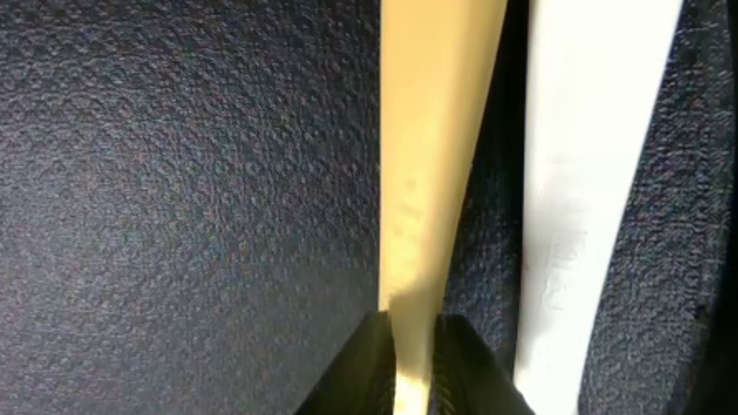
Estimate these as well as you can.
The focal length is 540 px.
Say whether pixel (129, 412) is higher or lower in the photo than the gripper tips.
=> lower
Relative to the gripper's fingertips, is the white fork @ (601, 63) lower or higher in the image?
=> higher
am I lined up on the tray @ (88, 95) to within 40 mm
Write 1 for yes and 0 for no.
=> 0
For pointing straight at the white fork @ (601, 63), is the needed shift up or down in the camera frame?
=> up
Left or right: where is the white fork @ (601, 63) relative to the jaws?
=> right
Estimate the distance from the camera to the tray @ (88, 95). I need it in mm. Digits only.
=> 111
